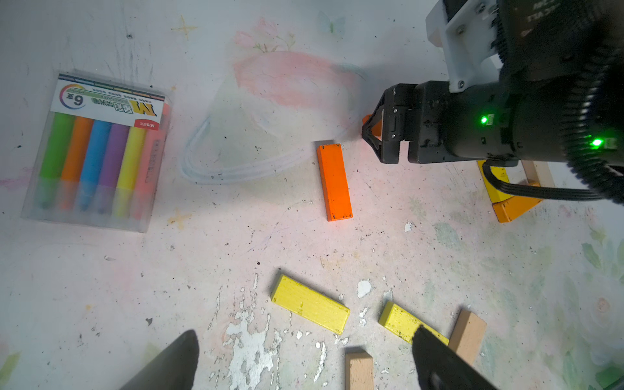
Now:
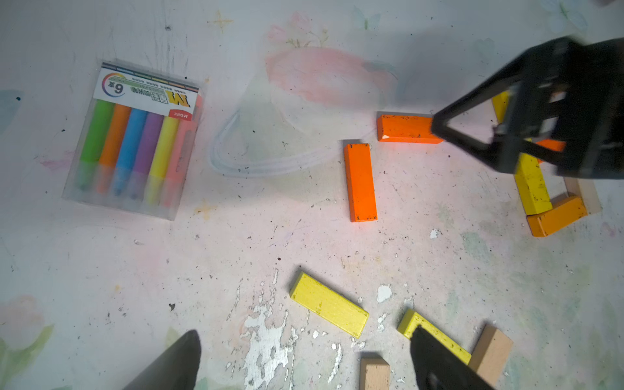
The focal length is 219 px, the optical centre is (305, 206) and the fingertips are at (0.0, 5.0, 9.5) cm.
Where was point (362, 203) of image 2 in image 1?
[338, 202]
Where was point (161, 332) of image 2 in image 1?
[139, 349]
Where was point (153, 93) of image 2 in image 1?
[116, 103]
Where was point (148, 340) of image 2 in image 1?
[126, 358]
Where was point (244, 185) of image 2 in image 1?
[219, 191]
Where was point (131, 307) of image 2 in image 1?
[105, 326]
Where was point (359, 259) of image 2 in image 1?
[338, 257]
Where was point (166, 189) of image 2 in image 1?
[136, 201]
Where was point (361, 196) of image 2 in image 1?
[336, 195]
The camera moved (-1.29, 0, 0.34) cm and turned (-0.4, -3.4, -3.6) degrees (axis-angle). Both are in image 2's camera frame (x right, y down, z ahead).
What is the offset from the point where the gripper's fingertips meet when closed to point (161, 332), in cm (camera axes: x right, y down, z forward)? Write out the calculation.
In image 1: (139, 349)
Lens distortion: small
Corrected for the turn = (139, 349) rotated by (0.4, 3.4, 3.6) degrees = (151, 331)
Disparity in x = 151 - 161 = -10 px
Pixels from centre = 151 - 305 = -154 px
Depth = (focal length · move right - pixels from centre · move ahead) / disparity = (219 · (-1.29) - (-154) · 0.34) / (-10) = (-282.51 - (-52.36)) / (-10) = -230.15 / (-10) = 23.0 cm
Right of the camera ≈ -15.1 cm
Down from the camera ≈ 12.3 cm
Offset = (right, down, depth) - fingertips = (-15.1, 12.3, 23.0) - (0.0, 5.0, 9.5) = (-15.1, 7.3, 13.5) cm
Between the fingers? no
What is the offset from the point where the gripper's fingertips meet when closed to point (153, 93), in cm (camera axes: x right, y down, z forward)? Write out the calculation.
In image 1: (116, 103)
Lens distortion: small
Corrected for the turn = (116, 103) rotated by (0.4, 3.4, 3.6) degrees = (143, 95)
Disparity in x = 143 - 153 = -10 px
Pixels from centre = 143 - 305 = -162 px
Depth = (focal length · move right - pixels from centre · move ahead) / disparity = (219 · (-1.29) - (-162) · 0.34) / (-10) = (-282.51 - (-55.08)) / (-10) = -227.43 / (-10) = 22.7 cm
Right of the camera ≈ -15.7 cm
Down from the camera ≈ -11.1 cm
Offset = (right, down, depth) - fingertips = (-15.7, -11.1, 22.7) - (0.0, 5.0, 9.5) = (-15.7, -16.1, 13.2) cm
Between the fingers? no
